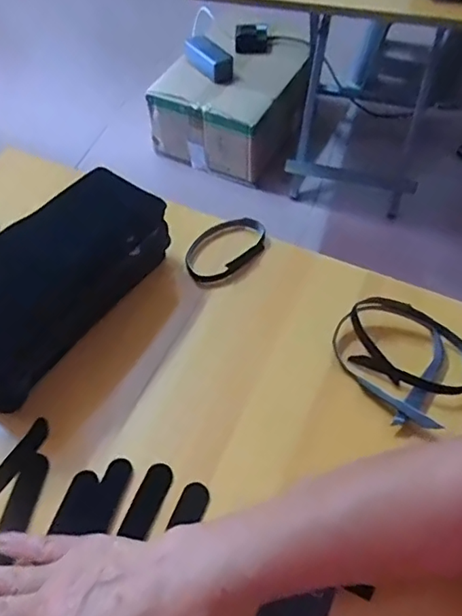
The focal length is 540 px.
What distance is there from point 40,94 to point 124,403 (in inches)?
78.76

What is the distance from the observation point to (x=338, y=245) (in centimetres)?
131.8

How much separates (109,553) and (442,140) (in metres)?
1.308

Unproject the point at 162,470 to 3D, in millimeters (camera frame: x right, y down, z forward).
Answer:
(-50, 117, 393)

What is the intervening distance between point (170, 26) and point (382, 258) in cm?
106.2

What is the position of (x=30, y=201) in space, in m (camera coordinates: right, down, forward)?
(-0.210, -0.111, 0.557)

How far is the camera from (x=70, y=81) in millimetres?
2022

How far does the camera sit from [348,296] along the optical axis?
1.621 ft

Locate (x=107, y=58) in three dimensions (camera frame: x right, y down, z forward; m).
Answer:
(-0.451, -0.910, 1.944)

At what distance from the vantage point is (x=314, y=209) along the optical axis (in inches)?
49.42

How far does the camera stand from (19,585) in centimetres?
32.6

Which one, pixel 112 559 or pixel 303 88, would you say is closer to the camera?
pixel 112 559

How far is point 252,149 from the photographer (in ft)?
4.009

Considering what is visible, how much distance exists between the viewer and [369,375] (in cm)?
43.6

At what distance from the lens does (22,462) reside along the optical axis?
0.383 metres

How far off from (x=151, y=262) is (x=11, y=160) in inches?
7.82

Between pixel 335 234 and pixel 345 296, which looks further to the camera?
pixel 335 234

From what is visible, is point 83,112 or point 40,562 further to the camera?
point 83,112

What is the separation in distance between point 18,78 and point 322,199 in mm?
1553

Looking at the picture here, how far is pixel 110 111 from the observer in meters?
1.772

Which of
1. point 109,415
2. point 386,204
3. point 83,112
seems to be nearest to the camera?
point 109,415

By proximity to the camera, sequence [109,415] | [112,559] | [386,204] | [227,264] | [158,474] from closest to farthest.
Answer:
[112,559] < [158,474] < [109,415] < [227,264] < [386,204]

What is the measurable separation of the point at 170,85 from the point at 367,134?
0.562m
